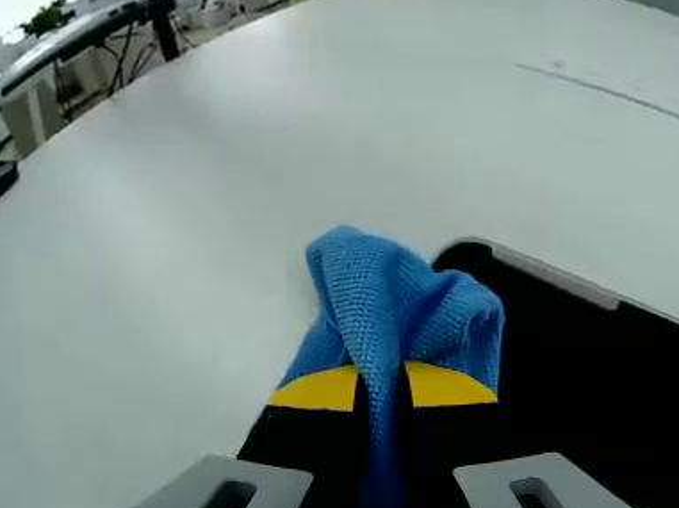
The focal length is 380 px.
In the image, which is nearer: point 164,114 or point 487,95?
point 487,95

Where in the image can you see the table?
(216, 173)

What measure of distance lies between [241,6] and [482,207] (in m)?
4.272

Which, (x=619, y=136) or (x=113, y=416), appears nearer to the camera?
(x=113, y=416)

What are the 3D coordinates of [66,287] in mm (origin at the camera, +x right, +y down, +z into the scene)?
(-176, 29, 196)

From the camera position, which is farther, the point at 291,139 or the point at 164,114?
the point at 164,114

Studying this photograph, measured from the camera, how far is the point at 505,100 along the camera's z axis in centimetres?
25.4

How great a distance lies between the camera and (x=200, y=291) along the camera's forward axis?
0.181 metres

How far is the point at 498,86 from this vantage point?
27.0 cm

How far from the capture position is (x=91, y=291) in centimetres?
19.1

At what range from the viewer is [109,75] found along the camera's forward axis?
2.568m

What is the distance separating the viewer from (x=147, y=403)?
143 mm

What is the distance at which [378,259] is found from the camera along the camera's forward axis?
12.6 cm

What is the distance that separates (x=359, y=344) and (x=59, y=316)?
0.622ft

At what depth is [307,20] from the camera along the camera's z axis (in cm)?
48.3

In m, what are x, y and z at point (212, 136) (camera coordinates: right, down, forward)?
(-0.104, -0.092, 0.282)

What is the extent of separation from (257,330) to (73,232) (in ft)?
0.601

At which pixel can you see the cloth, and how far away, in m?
(394,318), 0.118 m

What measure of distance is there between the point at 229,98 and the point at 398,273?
281mm
